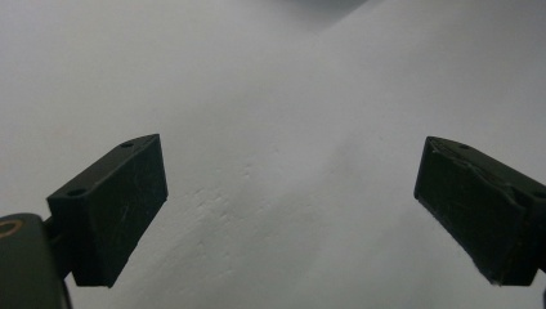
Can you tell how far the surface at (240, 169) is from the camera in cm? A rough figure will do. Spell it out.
fourteen centimetres

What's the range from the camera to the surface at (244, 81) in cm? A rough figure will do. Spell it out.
seventeen centimetres

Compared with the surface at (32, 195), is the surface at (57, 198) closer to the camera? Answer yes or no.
yes

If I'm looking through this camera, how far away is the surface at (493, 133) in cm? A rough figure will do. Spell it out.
fifteen centimetres

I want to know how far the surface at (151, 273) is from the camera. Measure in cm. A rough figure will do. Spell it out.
twelve centimetres

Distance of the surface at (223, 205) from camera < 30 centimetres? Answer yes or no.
yes

